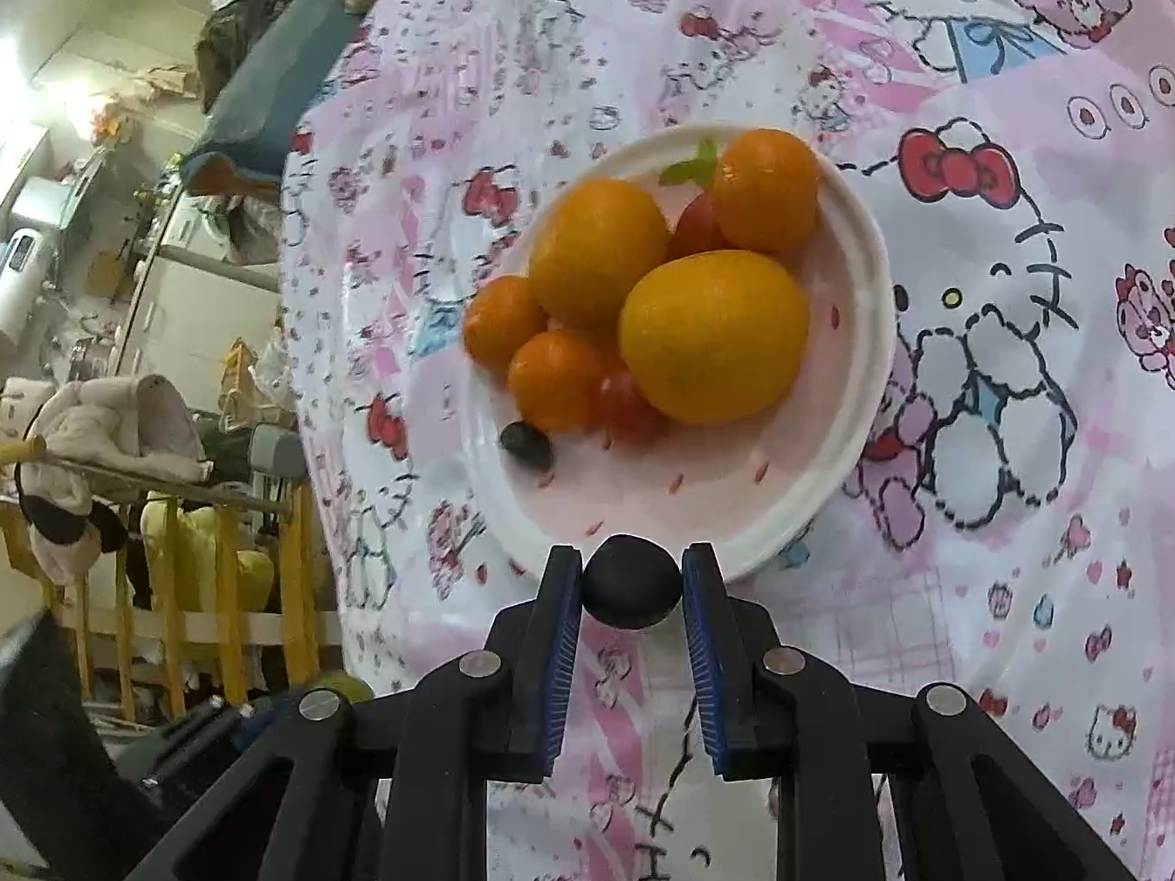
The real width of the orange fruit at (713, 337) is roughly 60 mm.
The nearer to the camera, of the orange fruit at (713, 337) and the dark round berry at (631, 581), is the dark round berry.
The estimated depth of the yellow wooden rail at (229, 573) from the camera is 1255 mm.
